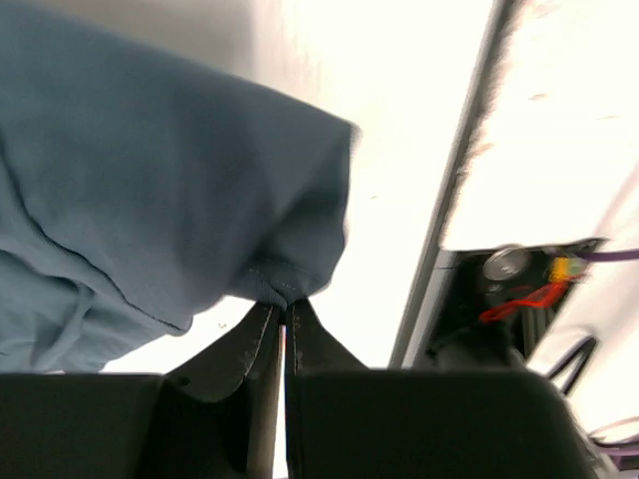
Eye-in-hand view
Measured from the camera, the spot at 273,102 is 0.155 meters away.
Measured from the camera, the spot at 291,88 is 0.209 meters away.
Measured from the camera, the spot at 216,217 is 0.183 meters away.
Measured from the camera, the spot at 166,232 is 0.193 meters away.
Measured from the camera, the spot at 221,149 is 0.169 meters away.
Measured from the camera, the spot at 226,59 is 0.194 meters away.
